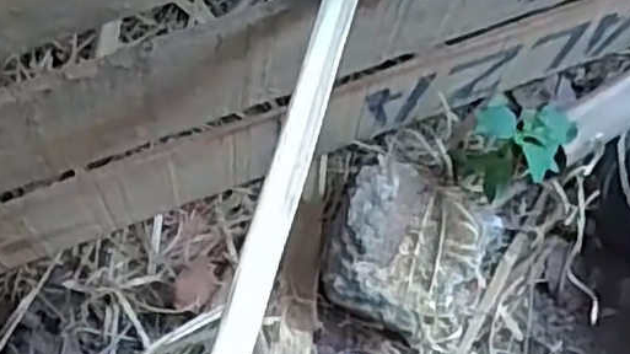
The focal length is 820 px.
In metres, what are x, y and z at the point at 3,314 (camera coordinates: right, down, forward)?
(-0.202, 0.089, 0.513)

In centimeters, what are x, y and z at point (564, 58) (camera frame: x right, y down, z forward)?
(17.3, -8.3, 60.2)

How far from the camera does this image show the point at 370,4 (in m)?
0.39

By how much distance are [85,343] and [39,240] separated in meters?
0.07

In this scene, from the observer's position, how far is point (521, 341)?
54.3 centimetres

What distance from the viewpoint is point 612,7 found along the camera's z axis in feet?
1.81

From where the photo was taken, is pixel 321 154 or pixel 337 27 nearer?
pixel 337 27

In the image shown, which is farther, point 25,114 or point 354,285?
point 354,285

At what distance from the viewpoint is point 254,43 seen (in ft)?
1.27

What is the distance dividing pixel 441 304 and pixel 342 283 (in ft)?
0.22

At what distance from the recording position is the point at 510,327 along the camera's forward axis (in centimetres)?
54.5

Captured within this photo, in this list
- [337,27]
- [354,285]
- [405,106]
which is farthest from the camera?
[405,106]

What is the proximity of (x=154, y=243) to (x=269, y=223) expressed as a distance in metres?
0.26

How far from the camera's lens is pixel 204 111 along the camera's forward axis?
0.43 meters

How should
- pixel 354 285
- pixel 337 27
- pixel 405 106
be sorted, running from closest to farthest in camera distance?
1. pixel 337 27
2. pixel 354 285
3. pixel 405 106

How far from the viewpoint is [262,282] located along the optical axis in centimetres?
29.5

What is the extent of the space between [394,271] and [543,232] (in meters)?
0.11

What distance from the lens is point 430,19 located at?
0.44 m

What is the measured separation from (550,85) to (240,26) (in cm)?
32.8

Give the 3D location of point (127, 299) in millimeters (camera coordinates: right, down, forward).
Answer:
(-122, 79, 523)

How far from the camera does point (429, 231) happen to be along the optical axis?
1.751 ft

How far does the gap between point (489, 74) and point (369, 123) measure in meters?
0.09

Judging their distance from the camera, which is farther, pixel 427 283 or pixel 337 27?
pixel 427 283
